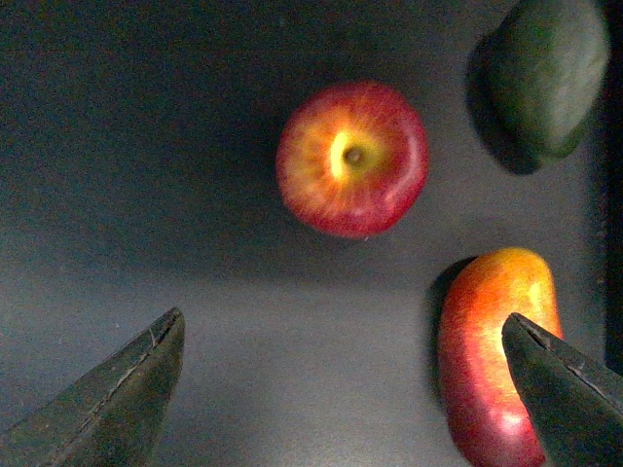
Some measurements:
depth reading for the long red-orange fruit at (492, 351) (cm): 19.6
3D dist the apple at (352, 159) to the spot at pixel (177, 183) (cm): 11.6
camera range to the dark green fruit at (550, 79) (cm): 20.6
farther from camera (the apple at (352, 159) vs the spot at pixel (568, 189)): spot at pixel (568, 189)
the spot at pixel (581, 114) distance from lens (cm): 21.0
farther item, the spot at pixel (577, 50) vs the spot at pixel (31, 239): spot at pixel (31, 239)
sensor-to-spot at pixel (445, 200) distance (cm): 24.3
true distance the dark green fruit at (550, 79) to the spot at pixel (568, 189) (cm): 7.6
